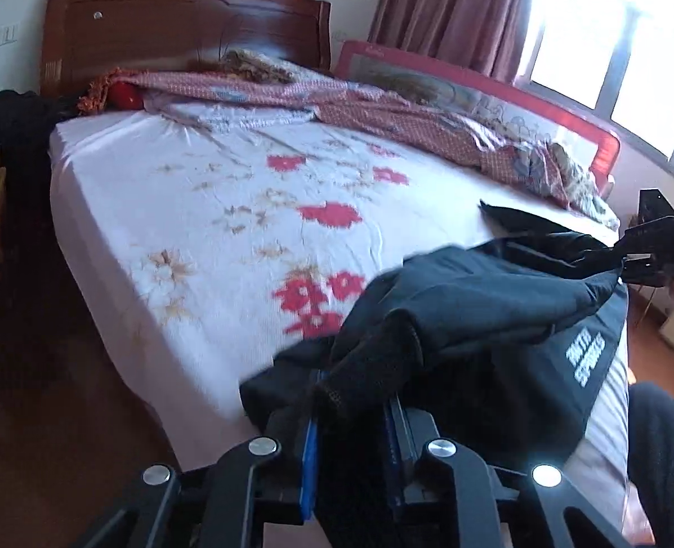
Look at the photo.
What's the distance from my viewpoint to the rumpled pink checked blanket near <375, 107>? Round it. Don't use digits. Answer: one hundred fourteen centimetres
Could you estimate how far the surface at <79, 492> is from the camera? Round it. Don't use digits. Answer: fifty-one centimetres
what depth is the red guard rail near <516, 96> at
Round it. Don't use digits. Answer: one hundred forty centimetres
If you stretched a string from the rumpled pink checked blanket near <375, 107> straight to the surface at <584, 435>, how long would it be? Round it. Don't use digits. Answer: one hundred seventeen centimetres
Is the gap between the camera and the bed near <213, 213> smaller than 94 centimetres? Answer: yes
